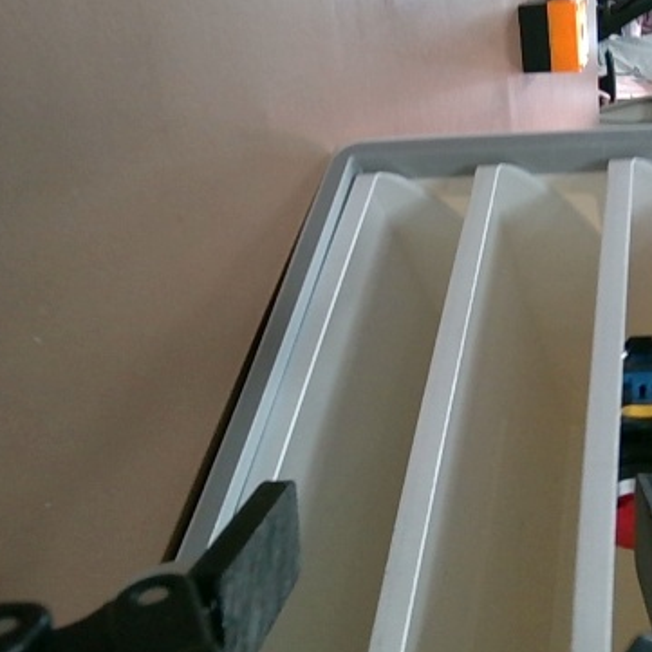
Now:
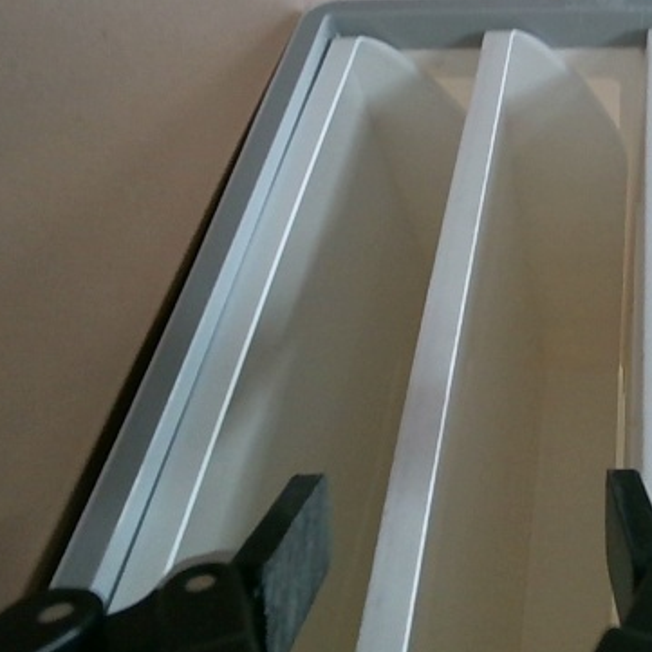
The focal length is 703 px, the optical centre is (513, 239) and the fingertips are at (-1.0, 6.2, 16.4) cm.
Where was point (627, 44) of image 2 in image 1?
[596, 168]
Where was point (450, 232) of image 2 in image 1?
[445, 330]
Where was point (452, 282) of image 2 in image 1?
[447, 368]
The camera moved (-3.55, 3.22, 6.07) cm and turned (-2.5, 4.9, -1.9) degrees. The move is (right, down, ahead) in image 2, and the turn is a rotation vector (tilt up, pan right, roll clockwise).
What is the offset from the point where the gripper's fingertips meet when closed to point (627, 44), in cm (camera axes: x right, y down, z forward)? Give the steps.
In image 1: (596, 168)
Lens distortion: small
With the camera's turn undone = (596, 168) rotated by (2.5, -4.9, 1.9) degrees = (539, 139)
Parallax in y = 139 − 44 = 95 px
Pixels from centre = 139 − 239 = -100 px
Depth = (focal length × move down − pixels from centre × move ahead) / parallax = (703 × 3.22 − (-100) × 6.07) / 95 = (2263.66 − (-607)) / 95 = 2870.66 / 95 = 30.2 cm
Right of the camera = (x − centre x) × depth / focal length = (627 − 513) × 30.2 / 703 = 4.9 cm
Down from the camera = (y − centre y) × depth / focal length = (44 − 239) × 30.2 / 703 = -8.4 cm
Offset = (right, down, depth) − fingertips = (4.9, -8.4, 30.2) − (-1.0, 6.2, 16.4) = (5.9, -14.6, 13.8) cm
Between the fingers? no
